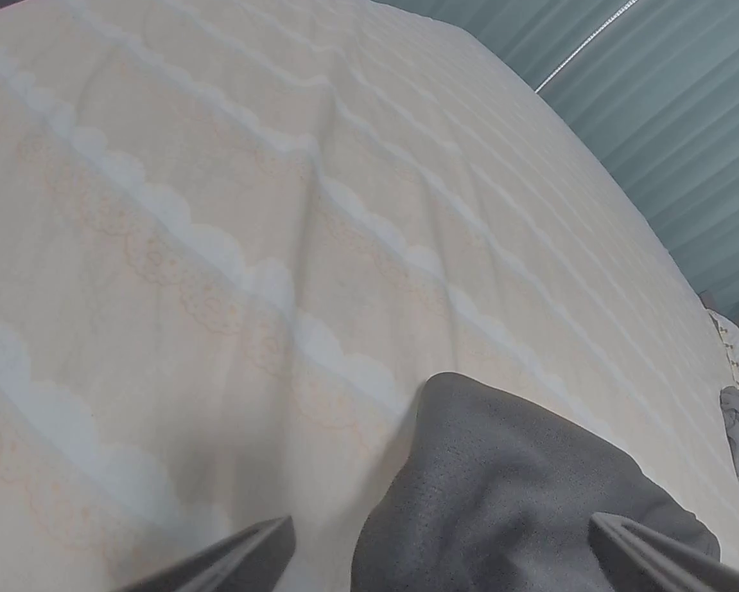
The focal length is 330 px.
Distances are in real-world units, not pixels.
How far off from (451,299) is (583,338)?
0.14 meters

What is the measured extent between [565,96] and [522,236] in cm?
137.2

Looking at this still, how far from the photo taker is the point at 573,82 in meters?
1.11

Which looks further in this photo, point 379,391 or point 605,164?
point 605,164

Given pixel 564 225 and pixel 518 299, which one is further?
pixel 564 225

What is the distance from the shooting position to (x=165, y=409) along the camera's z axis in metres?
0.08

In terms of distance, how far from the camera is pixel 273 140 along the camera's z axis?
0.550 ft

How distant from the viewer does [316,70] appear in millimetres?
242

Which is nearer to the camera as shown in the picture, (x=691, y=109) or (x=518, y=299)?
(x=518, y=299)

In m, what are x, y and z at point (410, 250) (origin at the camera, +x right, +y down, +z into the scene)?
(0.020, -0.023, 0.171)

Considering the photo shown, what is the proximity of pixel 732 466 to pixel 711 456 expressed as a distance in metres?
0.20

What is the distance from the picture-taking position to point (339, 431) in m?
0.10

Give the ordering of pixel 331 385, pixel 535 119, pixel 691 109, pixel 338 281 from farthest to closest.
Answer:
pixel 691 109, pixel 535 119, pixel 338 281, pixel 331 385

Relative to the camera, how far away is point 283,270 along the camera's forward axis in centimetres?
12.6

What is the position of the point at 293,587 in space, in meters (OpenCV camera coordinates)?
(-0.025, 0.078, 0.071)

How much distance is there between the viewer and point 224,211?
0.423 ft

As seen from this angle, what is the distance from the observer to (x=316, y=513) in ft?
0.28

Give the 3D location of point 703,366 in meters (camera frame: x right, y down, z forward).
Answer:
(0.693, 0.116, 0.469)

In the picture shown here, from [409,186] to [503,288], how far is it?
0.09m

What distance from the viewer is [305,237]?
0.460ft

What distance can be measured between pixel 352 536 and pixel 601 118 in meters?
1.63

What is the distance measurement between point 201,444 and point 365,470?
5.1 centimetres

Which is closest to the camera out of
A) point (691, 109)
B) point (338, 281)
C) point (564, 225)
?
point (338, 281)
